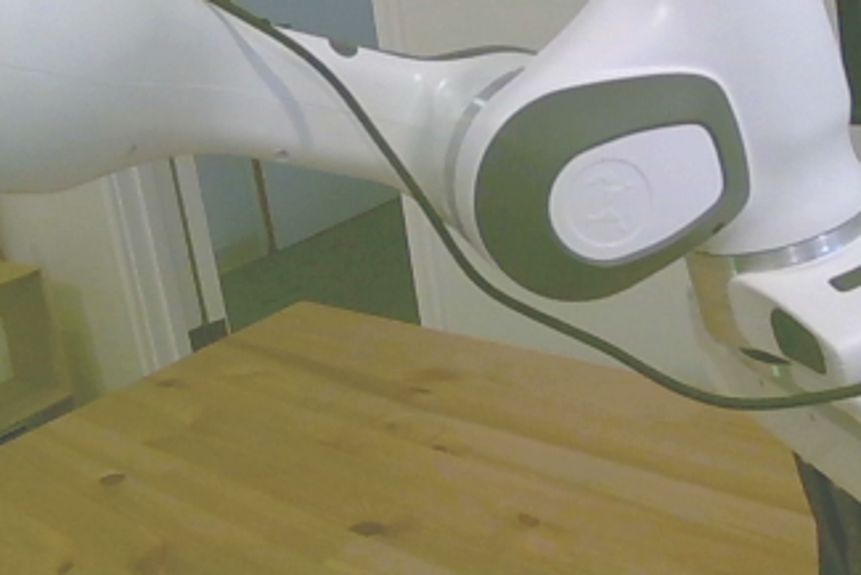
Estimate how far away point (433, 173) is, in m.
0.468
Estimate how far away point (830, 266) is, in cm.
42.6
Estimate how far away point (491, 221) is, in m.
0.396
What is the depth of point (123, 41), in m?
0.365
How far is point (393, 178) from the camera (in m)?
0.505
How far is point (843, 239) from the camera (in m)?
0.428
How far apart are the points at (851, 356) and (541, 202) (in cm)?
13.0
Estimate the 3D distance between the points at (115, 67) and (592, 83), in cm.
17.4
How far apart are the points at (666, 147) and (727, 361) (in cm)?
19.7
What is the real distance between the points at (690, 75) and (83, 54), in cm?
22.0
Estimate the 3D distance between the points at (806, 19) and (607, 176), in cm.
10.6
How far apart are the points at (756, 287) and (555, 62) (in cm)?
12.6
